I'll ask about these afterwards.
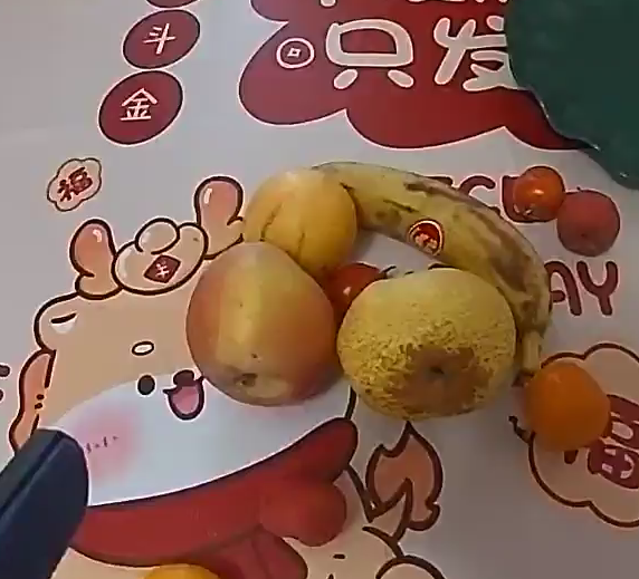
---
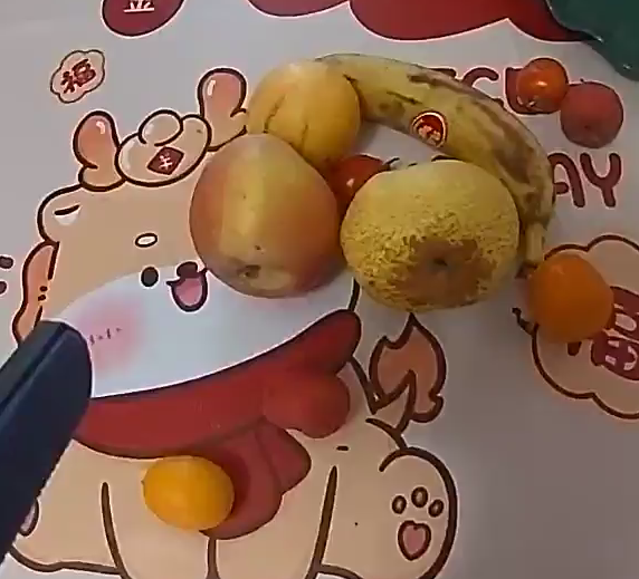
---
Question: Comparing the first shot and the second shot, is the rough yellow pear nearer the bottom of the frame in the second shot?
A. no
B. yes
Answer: A

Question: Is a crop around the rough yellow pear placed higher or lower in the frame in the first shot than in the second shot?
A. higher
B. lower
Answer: B

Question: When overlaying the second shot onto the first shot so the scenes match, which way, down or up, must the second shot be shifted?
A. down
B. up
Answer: A

